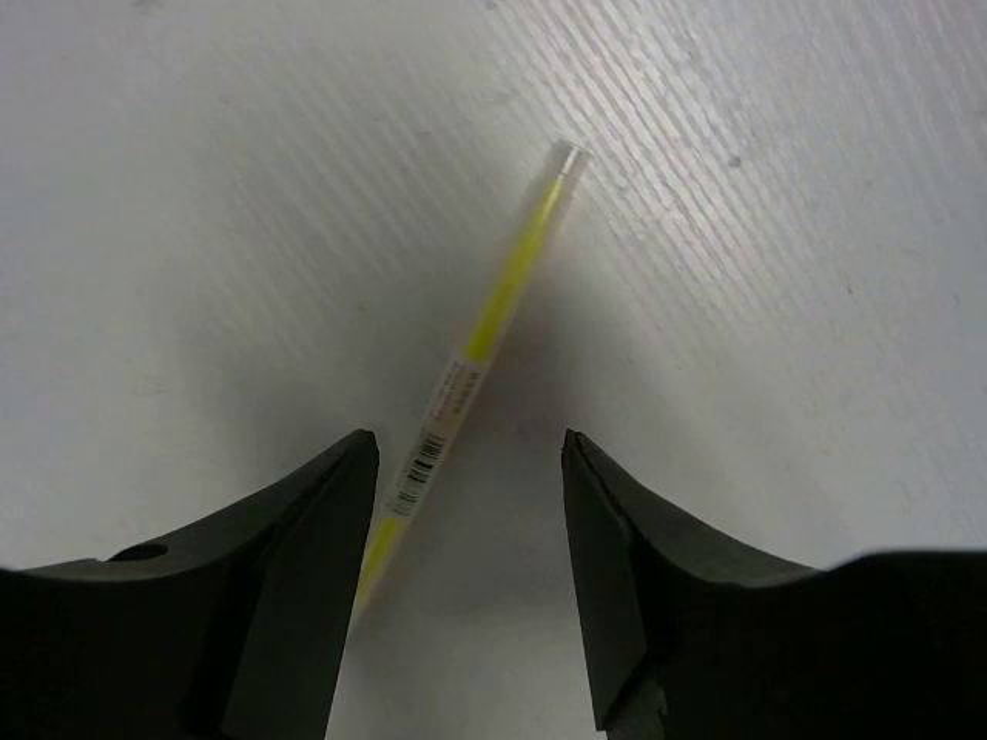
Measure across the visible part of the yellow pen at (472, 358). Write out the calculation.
Real span ≈ 13.5 cm
Edge pixels: (356, 599), (575, 146)
Apparent span = √((575 − 356)² + (599 − 146)²) = 503 px
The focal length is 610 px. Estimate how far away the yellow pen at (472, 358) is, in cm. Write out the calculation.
Distance from the camera = focal length × real span / apparent span = 610 × 13.5 / 503 = 16.4 cm
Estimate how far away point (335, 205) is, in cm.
14.5
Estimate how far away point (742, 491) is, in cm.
15.7
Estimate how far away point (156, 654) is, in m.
0.06
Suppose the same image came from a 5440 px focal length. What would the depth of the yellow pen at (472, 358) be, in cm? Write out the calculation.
Distance from the camera = focal length × real span / apparent span = 5440 × 13.5 / 503 = 146.0 cm
